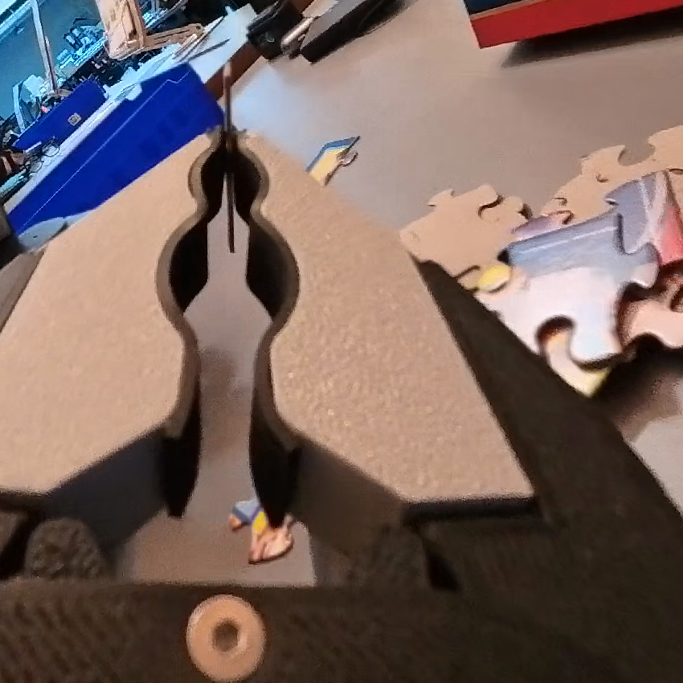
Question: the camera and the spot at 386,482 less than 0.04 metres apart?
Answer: No

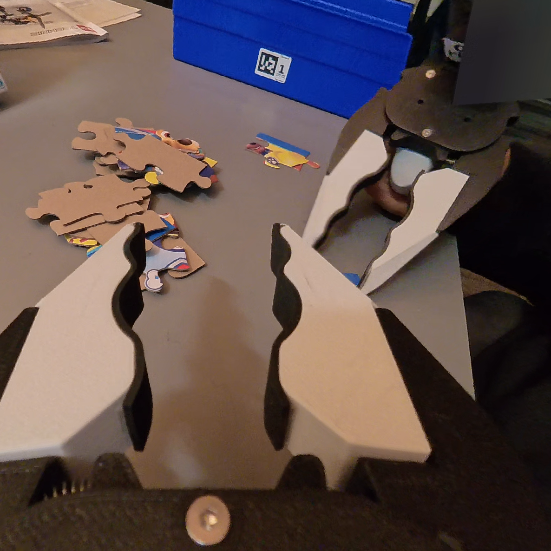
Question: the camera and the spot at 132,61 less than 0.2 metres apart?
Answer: No

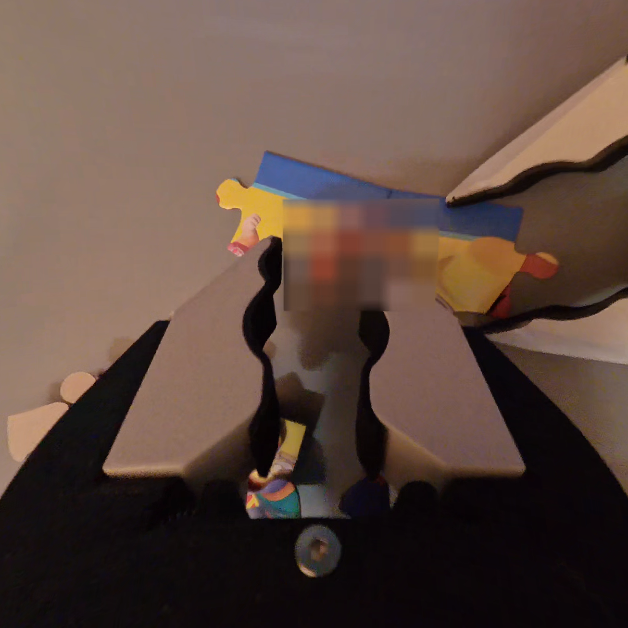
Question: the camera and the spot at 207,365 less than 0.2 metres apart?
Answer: Yes

